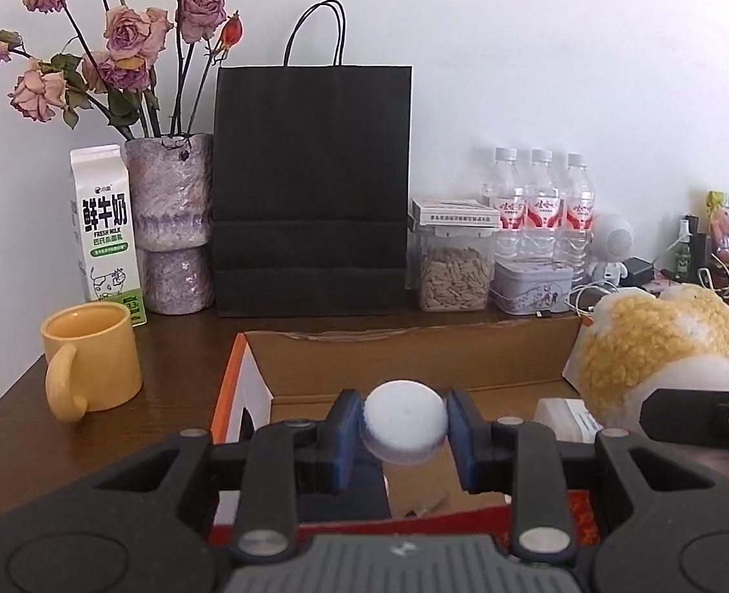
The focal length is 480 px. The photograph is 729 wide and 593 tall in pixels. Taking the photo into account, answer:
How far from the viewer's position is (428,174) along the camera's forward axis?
69.8cm

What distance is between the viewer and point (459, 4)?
0.617 metres

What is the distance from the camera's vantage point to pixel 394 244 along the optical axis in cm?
61.1

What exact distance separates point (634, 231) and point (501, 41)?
40.4 cm

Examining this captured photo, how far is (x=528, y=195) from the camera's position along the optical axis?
684 millimetres

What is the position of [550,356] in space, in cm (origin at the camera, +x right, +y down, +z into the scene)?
(17.9, 5.9, 44.0)

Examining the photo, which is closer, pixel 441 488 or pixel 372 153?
pixel 441 488

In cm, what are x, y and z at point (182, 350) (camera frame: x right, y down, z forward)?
(-20.8, 6.1, 52.1)

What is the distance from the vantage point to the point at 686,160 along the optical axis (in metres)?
0.720

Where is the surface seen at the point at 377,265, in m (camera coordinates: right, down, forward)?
(0.016, -0.040, 0.618)

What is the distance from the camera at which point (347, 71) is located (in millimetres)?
551

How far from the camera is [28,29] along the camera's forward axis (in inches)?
21.83

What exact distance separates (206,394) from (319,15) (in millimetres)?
523

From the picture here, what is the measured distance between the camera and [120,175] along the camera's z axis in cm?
52.0

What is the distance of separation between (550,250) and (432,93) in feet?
0.974

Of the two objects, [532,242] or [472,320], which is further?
[532,242]

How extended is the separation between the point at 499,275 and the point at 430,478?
0.394 meters

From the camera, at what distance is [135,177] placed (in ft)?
1.803

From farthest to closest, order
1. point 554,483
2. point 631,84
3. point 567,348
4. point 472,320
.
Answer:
point 631,84 → point 472,320 → point 567,348 → point 554,483

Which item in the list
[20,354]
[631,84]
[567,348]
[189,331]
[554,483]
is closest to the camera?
[554,483]

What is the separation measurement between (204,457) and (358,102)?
1.782 feet

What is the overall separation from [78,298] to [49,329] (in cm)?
35.9

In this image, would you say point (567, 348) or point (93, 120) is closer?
point (567, 348)
